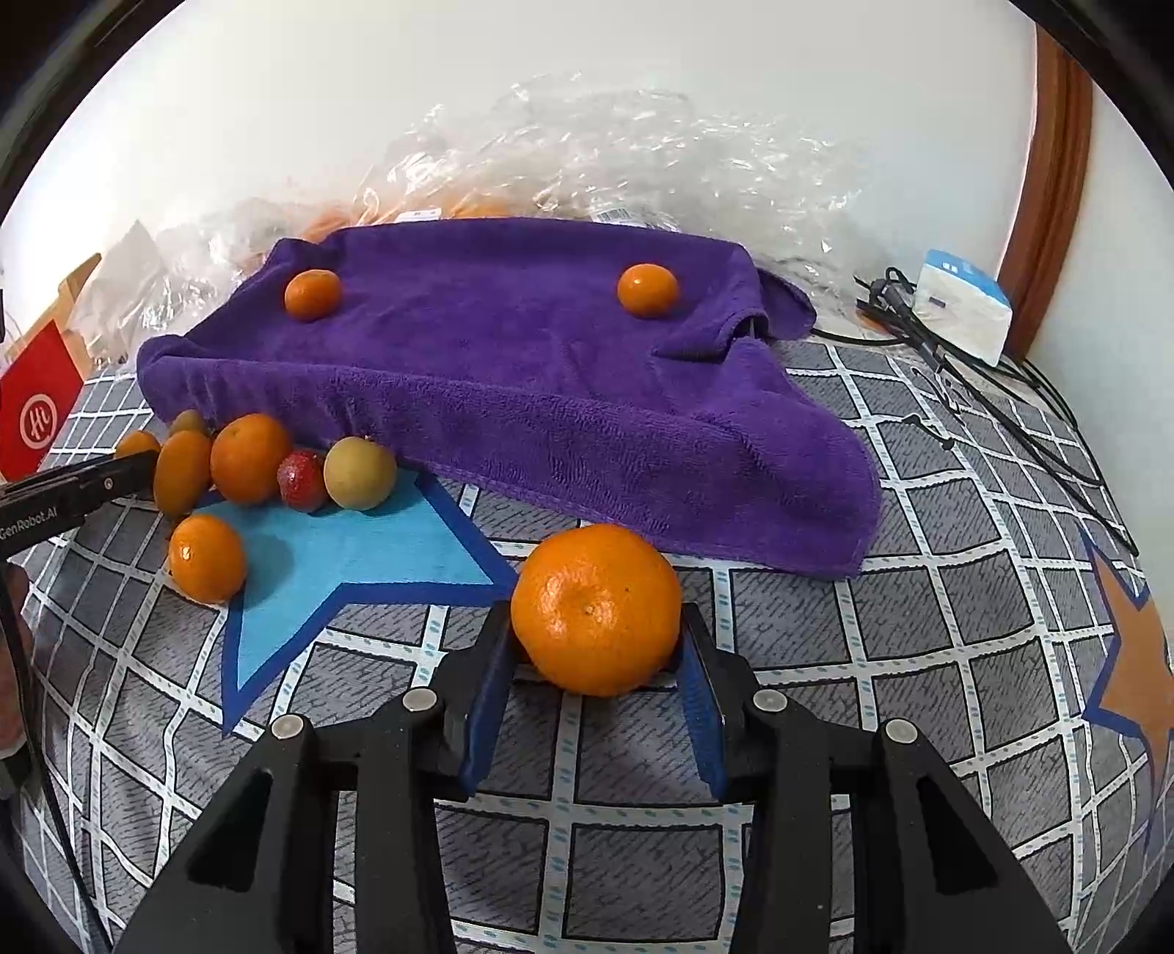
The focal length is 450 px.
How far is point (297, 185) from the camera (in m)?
0.358
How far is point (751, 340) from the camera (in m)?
0.162
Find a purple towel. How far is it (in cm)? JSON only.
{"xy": [514, 368], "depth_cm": 19.9}
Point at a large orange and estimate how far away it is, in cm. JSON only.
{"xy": [596, 607], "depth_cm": 9.6}
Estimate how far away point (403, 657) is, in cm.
11.6
